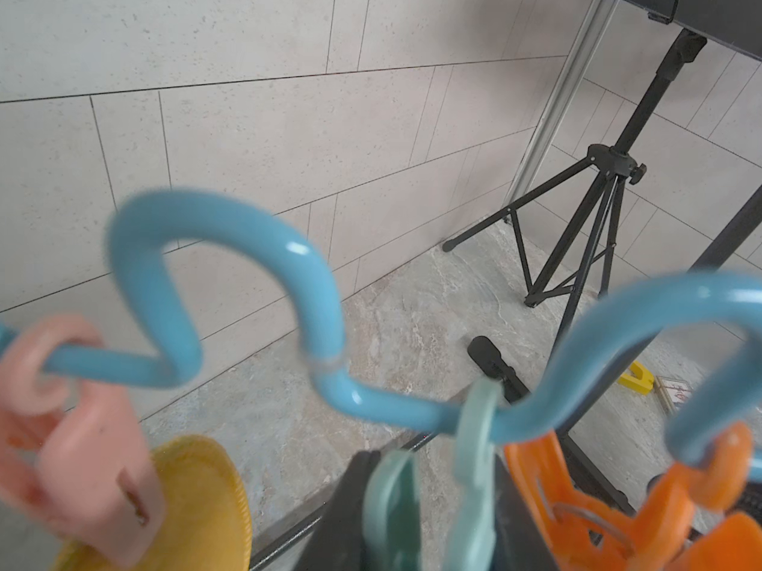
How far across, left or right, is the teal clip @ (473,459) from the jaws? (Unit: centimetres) right: 0.8
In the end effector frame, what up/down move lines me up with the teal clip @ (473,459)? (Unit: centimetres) up: 1.8
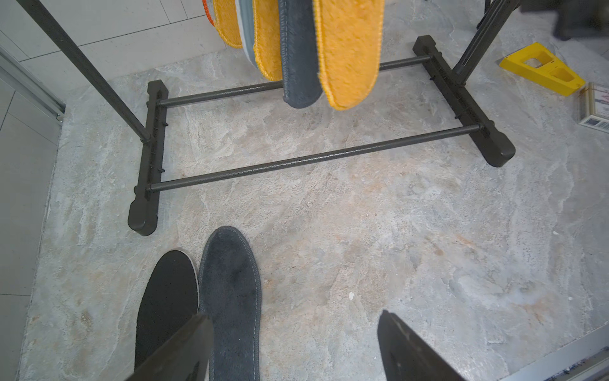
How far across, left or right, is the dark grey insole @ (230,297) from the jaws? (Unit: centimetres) left: 8.3
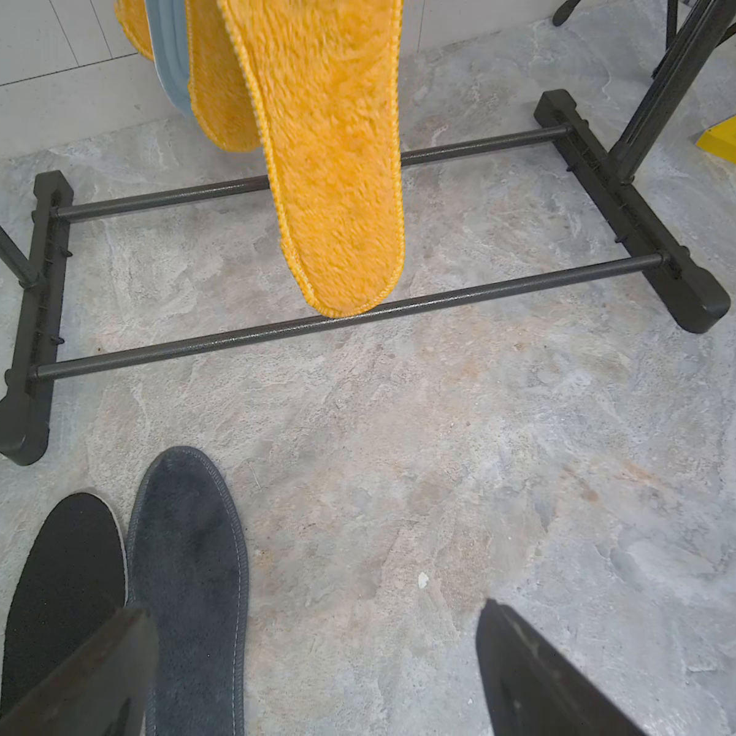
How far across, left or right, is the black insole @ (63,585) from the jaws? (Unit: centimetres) left: 16.7
